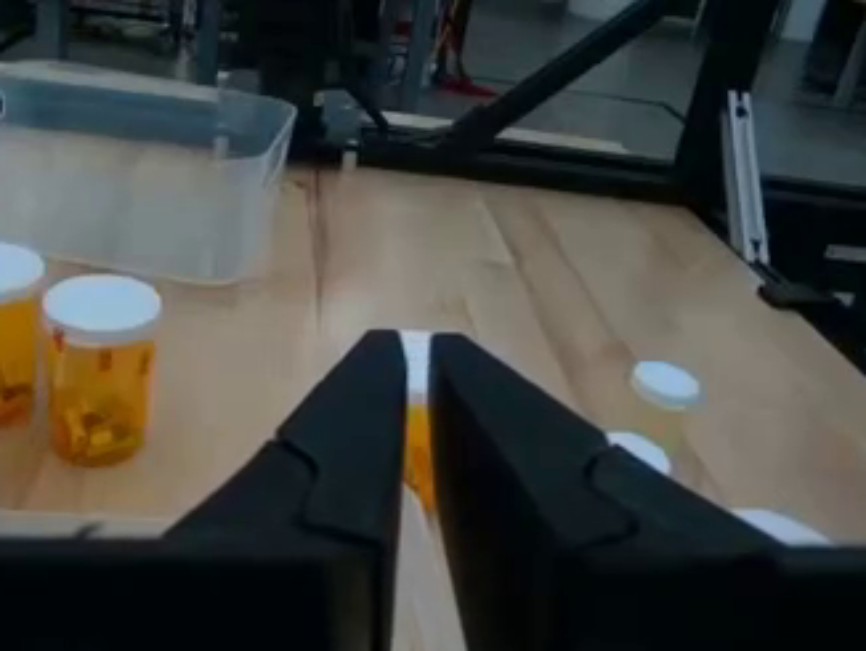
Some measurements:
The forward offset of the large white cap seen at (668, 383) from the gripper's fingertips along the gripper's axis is 220 mm.
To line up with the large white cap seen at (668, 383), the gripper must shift right.
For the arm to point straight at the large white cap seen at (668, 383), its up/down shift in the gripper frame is 127 mm down.
